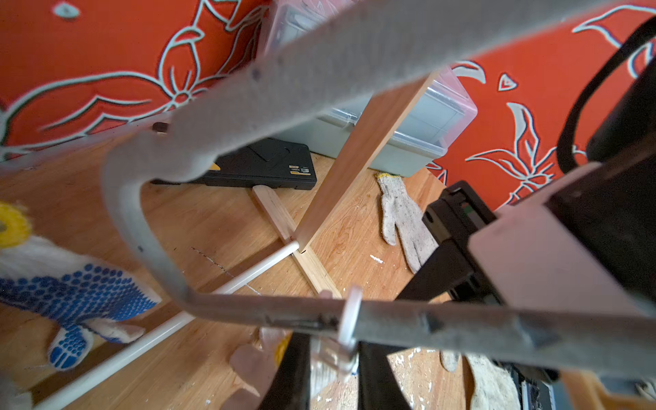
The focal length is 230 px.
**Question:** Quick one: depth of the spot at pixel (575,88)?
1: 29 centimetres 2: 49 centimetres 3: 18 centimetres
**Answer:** 2

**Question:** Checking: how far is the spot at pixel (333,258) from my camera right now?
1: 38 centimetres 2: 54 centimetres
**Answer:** 1

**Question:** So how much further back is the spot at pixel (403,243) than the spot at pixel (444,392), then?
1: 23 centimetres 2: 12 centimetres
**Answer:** 2

